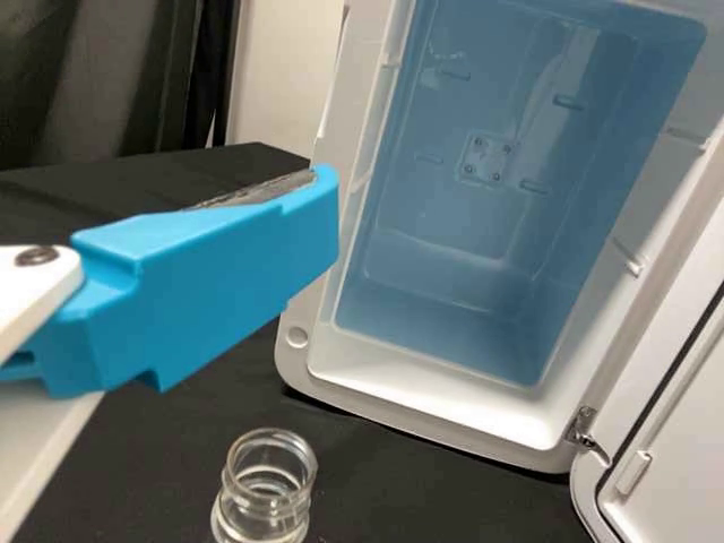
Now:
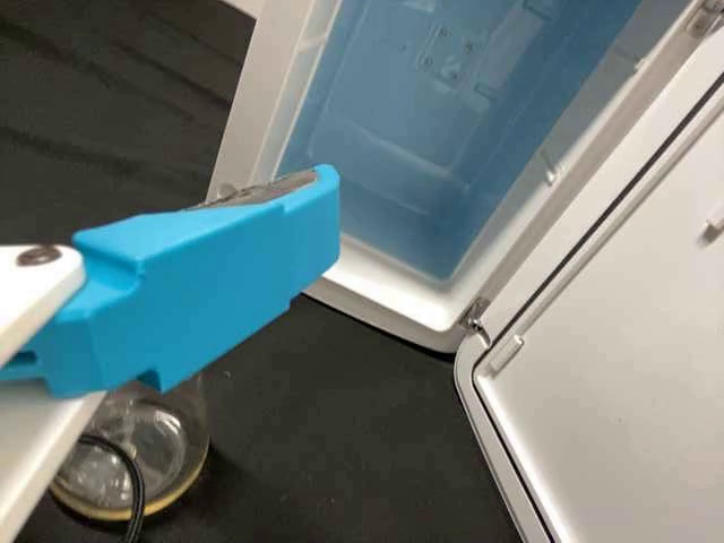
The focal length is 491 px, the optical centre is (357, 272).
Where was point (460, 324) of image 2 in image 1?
[567, 439]
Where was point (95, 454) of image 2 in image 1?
out of view
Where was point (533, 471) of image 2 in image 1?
out of view
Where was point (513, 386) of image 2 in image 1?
[650, 512]
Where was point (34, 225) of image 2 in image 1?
[114, 398]
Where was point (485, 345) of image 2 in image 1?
[604, 464]
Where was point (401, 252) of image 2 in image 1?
[478, 361]
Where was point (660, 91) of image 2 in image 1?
out of view
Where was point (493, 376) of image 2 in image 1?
[623, 500]
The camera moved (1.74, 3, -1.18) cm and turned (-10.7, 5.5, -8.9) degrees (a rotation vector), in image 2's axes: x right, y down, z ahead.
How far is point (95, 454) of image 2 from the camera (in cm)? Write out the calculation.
Same point in image 1: out of view, so can't triangulate
Depth ≈ 26.4 cm
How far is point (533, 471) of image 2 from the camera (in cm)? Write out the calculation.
Same point in image 1: out of view, so can't triangulate
Depth ≈ 34.5 cm
